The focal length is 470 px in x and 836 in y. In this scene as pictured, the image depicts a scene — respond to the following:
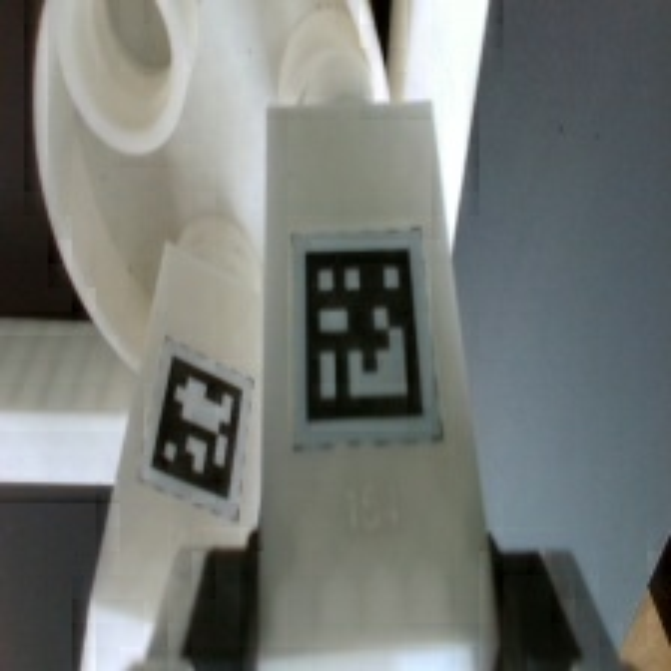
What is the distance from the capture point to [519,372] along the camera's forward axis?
0.213 metres

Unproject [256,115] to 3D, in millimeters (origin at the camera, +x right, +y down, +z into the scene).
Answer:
(-28, -40, 156)

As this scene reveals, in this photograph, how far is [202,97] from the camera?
152 mm

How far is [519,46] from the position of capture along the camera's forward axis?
0.528 ft

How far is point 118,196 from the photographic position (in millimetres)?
160

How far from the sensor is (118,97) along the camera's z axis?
13.6cm

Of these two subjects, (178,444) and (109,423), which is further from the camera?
(109,423)

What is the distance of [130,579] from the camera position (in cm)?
11.0

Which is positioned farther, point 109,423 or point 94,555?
point 94,555

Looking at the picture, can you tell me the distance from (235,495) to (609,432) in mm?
191

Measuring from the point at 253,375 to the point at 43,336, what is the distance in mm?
101

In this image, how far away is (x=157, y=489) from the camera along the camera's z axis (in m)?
0.119

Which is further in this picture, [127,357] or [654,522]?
[654,522]

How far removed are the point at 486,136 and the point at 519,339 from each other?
0.197ft

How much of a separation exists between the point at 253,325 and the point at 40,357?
9.4 centimetres

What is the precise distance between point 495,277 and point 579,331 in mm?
44

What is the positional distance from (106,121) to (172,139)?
0.027 m

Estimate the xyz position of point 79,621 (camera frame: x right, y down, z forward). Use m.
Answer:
(-0.141, 0.089, 0.257)

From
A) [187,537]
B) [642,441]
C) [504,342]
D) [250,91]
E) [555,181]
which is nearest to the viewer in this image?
[187,537]

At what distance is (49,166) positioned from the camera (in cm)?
13.5

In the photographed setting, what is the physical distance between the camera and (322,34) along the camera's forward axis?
13.6cm

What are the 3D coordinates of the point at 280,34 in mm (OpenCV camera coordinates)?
(-19, -51, 147)

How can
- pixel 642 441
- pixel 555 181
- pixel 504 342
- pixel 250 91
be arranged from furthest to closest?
pixel 642 441 > pixel 504 342 > pixel 555 181 > pixel 250 91
